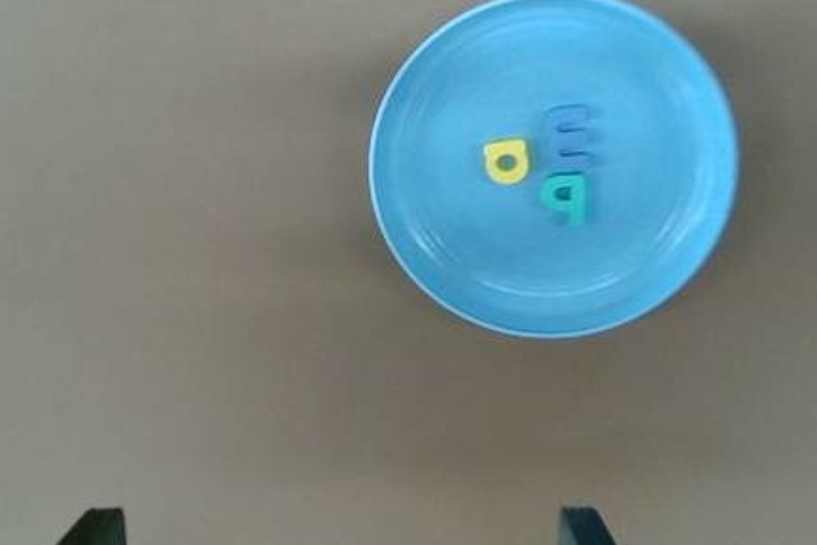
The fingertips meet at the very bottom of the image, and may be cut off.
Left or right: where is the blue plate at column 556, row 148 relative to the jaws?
Hmm, right.
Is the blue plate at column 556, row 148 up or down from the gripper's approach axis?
It's up in the gripper's frame.
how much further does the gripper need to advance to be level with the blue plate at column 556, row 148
That'd be 0.252 m.
